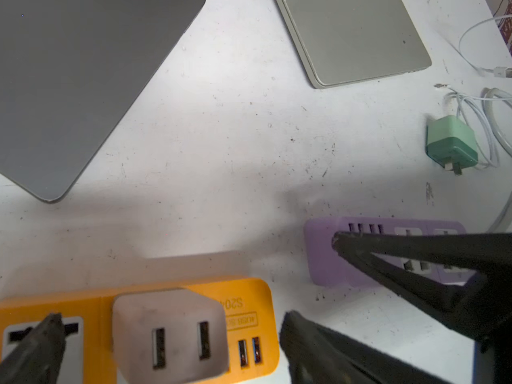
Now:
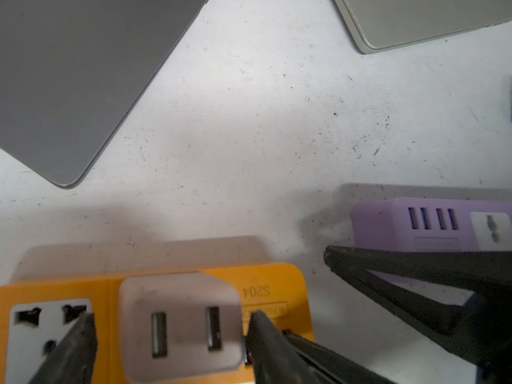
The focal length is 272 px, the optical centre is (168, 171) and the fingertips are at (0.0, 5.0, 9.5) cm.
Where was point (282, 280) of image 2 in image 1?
[252, 293]
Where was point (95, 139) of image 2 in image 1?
[80, 155]
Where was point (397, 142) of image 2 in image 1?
[340, 166]
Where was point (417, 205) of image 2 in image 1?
[355, 222]
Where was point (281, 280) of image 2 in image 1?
[250, 292]
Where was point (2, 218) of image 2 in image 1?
out of view
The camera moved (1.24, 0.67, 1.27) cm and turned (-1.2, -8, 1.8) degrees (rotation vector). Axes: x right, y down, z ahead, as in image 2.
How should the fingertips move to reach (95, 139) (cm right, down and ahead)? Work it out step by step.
Match in image 1: (80, 155)
Lens distortion: small
Corrected for the turn = (80, 155) rotated by (1.2, 8, -1.8) degrees = (120, 152)
Disparity in x = 120 − 95 = 25 px
Pixels from centre = 120 − 168 = -48 px
Depth = (focal length × move right − pixels from centre × move ahead) / disparity = (272 × 1.24 − (-48) × 1.27) / 25 = (337.28 − (-60.96)) / 25 = 398.24 / 25 = 15.9 cm
Right of the camera = (x − centre x) × depth / focal length = (95 − 168) × 15.9 / 272 = -4.3 cm
Down from the camera = (y − centre y) × depth / focal length = (139 − 171) × 15.9 / 272 = -1.9 cm
Offset = (right, down, depth) − fingertips = (-4.3, -1.9, 15.9) − (0.0, 5.0, 9.5) = (-4.3, -6.9, 6.4) cm
Between the fingers? no
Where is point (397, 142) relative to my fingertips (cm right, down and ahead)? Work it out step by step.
Match in image 1: (340, 166)
Lens distortion: small, but non-square pixels can throw off triangulation
Estimated depth ≈ 21.9 cm
Right of the camera = (x − centre x) × depth / focal length = (397 − 168) × 21.9 / 272 = 18.4 cm
Down from the camera = (y − centre y) × depth / focal length = (142 − 171) × 21.9 / 272 = -2.3 cm
Offset = (right, down, depth) − fingertips = (18.4, -2.3, 21.9) − (0.0, 5.0, 9.5) = (18.4, -7.3, 12.4) cm
Between the fingers? no
